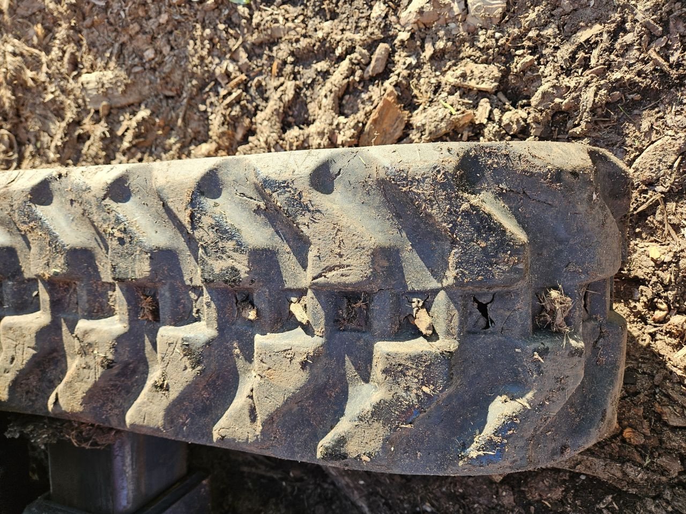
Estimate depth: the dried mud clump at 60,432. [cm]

Roughly 49.0 cm.

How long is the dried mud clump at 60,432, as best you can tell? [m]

Maybe 0.085 m.

